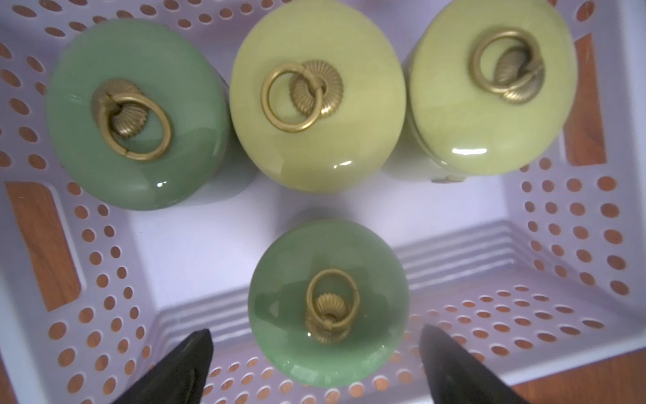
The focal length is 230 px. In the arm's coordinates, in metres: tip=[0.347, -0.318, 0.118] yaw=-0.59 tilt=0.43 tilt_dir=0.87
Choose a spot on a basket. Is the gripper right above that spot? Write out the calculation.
Basket: pixel (519, 248)
Where the gripper would land: (317, 329)
Error right in the image ~ 0.175 m
Error up in the image ~ 0.014 m
Image right, in the arm's axes = (cos(yaw), sin(yaw)) = (cos(-0.59), sin(-0.59)) = (0.831, -0.556)
Image up, in the arm's axes = (-sin(yaw), cos(yaw)) = (0.556, 0.831)
Move = error right * image right + error up * image up = 0.175 * (0.831, -0.556) + 0.014 * (0.556, 0.831) = (0.153, -0.086) m
New position = tip + move = (0.347, -0.318) + (0.153, -0.086) = (0.500, -0.404) m
Distance to move = sqrt(0.153**2 + (-0.086)**2) = 0.176 m
Lined up (within 0.02 m)? 0.176 >= 0.02, so no
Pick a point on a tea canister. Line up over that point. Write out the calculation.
Tea canister: pixel (317, 122)
Where the gripper would land: (317, 329)
Error right in the image ~ 0.001 m
Error up in the image ~ 0.085 m
Image right, in the arm's axes = (cos(yaw), sin(yaw)) = (cos(-0.59), sin(-0.59)) = (0.831, -0.556)
Image up, in the arm's axes = (-sin(yaw), cos(yaw)) = (0.556, 0.831)
Move = error right * image right + error up * image up = 0.001 * (0.831, -0.556) + 0.085 * (0.556, 0.831) = (0.048, 0.070) m
New position = tip + move = (0.347, -0.318) + (0.048, 0.070) = (0.395, -0.248) m
Distance to move = sqrt(0.048**2 + 0.070**2) = 0.085 m
Lined up to begin with (within 0.02 m)? 0.085 >= 0.02, so no
